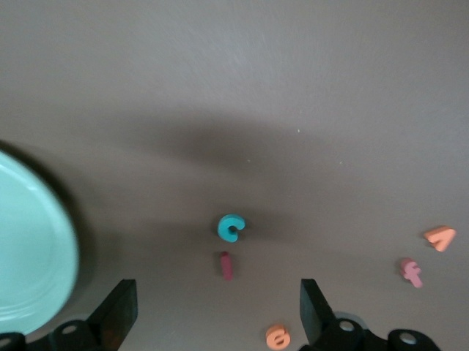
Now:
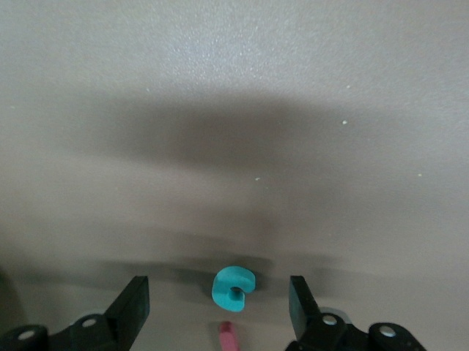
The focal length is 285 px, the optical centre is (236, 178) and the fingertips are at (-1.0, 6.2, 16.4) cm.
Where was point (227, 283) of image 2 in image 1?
[226, 223]
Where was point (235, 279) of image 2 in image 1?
[232, 221]
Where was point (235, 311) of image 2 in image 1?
[232, 241]
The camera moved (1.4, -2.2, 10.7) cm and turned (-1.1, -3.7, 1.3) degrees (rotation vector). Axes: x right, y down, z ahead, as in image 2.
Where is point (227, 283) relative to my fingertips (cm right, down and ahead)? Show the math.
In image 1: (226, 223)
Lens distortion: small
Without the rotation = (226, 223) rotated by (1.1, 3.7, -1.3) degrees = (245, 217)
Disparity in y = 217 − 283 = -66 px
Pixels from centre = 217 − 178 = 39 px
Depth = (focal length × move down − pixels from centre × move ahead) / disparity = (285 × (-2.2) − 39 × 10.7) / (-66) = (-627 − 417.3) / (-66) = -1044.3 / (-66) = 15.8 cm
Right of the camera = (x − centre x) × depth / focal length = (227 − 236) × 15.8 / 285 = -0.5 cm
Down from the camera = (y − centre y) × depth / focal length = (283 − 178) × 15.8 / 285 = 5.8 cm
Offset = (right, down, depth) − fingertips = (-0.5, 5.8, 15.8) − (-1.0, 6.2, 16.4) = (0.5, -0.4, -0.6) cm
Would closing now pinch that exact spot? yes
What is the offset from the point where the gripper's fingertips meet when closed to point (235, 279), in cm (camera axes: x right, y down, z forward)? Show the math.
In image 1: (232, 221)
Lens distortion: small
Without the rotation = (232, 221) rotated by (1.1, 3.7, -1.3) degrees = (251, 215)
Disparity in y = 215 − 279 = -64 px
Pixels from centre = 215 − 178 = 37 px
Depth = (focal length × move down − pixels from centre × move ahead) / disparity = (285 × (-2.2) − 37 × 10.7) / (-64) = (-627 − 395.9) / (-64) = -1022.9 / (-64) = 16.0 cm
Right of the camera = (x − centre x) × depth / focal length = (235 − 236) × 16.0 / 285 = -0.1 cm
Down from the camera = (y − centre y) × depth / focal length = (279 − 178) × 16.0 / 285 = 5.7 cm
Offset = (right, down, depth) − fingertips = (-0.1, 5.7, 16.0) − (-1.0, 6.2, 16.4) = (0.9, -0.5, -0.4) cm
Would closing now pinch that exact spot? yes
